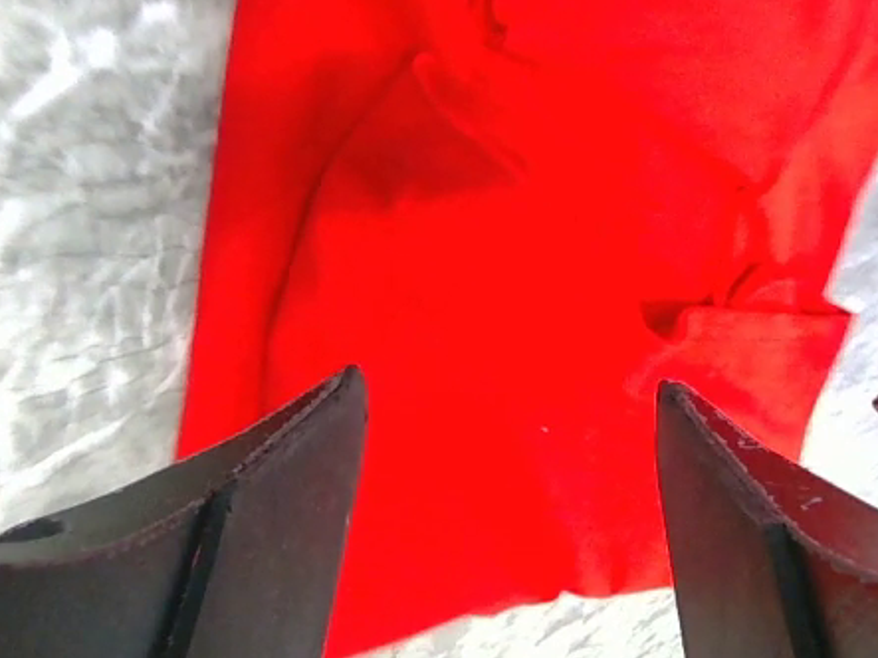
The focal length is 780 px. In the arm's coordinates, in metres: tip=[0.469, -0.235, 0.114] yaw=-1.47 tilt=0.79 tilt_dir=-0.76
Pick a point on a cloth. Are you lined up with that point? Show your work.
Cloth: pixel (567, 78)
Where the gripper would land if lowered vertically: (323, 262)
Gap right in the image ≈ 0.080 m
Gap up in the image ≈ 0.045 m
Image right, in the arm's axes = (cos(yaw), sin(yaw)) = (cos(-1.47), sin(-1.47)) = (0.101, -0.995)
Image up, in the arm's axes = (-sin(yaw), cos(yaw)) = (0.995, 0.101)
Move = gap right * image right + gap up * image up = 0.080 * (0.101, -0.995) + 0.045 * (0.995, 0.101) = (0.053, -0.075) m
New position = tip + move = (0.469, -0.235) + (0.053, -0.075) = (0.522, -0.310) m
Length of the move = sqrt(0.053^2 + (-0.075)^2) = 0.092 m
Lined up (within 0.02 m)? 0.092 >= 0.02, so no
